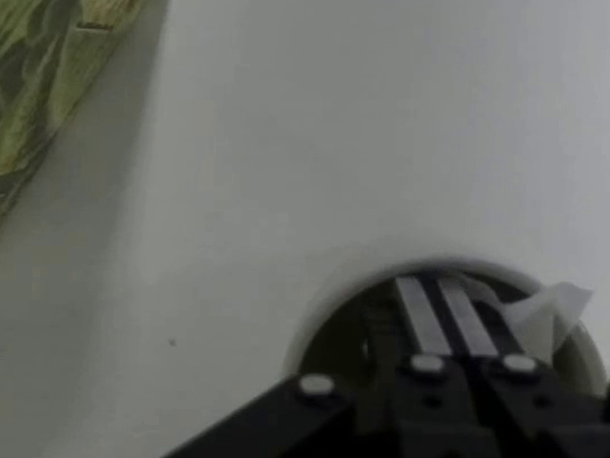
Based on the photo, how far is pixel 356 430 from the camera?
4.69 inches

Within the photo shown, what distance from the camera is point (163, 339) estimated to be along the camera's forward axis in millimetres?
300

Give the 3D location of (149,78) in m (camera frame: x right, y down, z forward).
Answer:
(-0.052, -0.051, 0.280)

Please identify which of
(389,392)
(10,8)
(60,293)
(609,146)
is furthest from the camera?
(60,293)

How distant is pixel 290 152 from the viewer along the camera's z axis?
0.924ft

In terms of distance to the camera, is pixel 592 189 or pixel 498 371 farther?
pixel 592 189

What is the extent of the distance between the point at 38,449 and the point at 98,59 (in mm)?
151

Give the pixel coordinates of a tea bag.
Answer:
(549, 313)

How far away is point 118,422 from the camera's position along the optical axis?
0.309 m

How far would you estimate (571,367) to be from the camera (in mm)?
188

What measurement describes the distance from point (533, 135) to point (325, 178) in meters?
0.070

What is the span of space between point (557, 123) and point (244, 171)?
10.4 centimetres

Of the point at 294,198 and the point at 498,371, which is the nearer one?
the point at 498,371

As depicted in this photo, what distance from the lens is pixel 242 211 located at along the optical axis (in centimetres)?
28.8

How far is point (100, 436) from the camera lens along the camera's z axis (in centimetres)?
31.1

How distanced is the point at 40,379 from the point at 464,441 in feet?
0.778

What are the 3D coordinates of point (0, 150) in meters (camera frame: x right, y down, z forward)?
(-0.089, -0.023, 0.242)

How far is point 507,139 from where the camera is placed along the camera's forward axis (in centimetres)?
27.5
